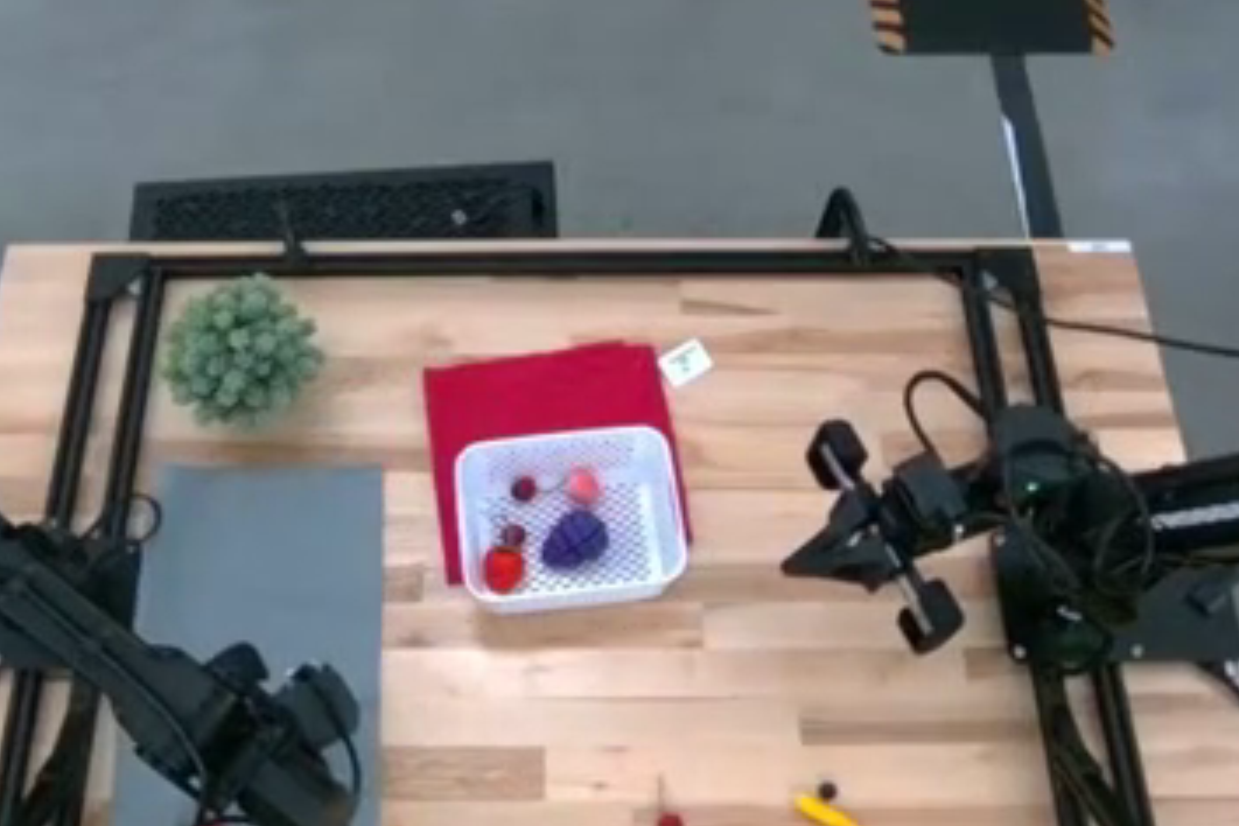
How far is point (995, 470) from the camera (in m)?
0.83
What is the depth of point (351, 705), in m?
0.88
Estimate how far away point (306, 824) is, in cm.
74.3
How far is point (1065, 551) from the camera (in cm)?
85.6
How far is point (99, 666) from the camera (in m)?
0.69
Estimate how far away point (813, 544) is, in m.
0.86
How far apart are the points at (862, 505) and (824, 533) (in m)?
0.04
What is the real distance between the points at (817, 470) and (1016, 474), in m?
0.17
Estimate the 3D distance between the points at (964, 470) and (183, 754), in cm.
60.9
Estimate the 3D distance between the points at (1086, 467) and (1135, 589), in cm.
16.3
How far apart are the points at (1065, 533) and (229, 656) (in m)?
0.67
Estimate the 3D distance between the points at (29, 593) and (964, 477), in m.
0.67
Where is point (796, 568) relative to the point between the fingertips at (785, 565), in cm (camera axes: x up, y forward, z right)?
-0.2, -0.7, 0.7
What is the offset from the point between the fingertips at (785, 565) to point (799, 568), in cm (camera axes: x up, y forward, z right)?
-0.2, -0.7, 0.9
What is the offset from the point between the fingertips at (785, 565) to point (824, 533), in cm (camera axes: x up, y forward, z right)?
2.4, 0.2, 3.0
